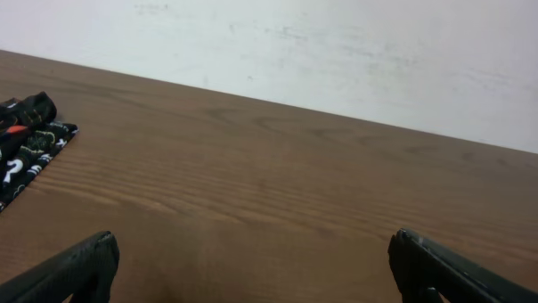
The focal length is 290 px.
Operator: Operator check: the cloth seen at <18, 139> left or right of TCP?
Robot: Left.
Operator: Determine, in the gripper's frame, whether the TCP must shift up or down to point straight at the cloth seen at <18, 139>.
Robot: Down.
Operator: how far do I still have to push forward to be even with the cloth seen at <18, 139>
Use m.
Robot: 0.229 metres.
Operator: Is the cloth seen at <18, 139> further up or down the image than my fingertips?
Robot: Up.
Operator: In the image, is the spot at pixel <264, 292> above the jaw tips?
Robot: No.
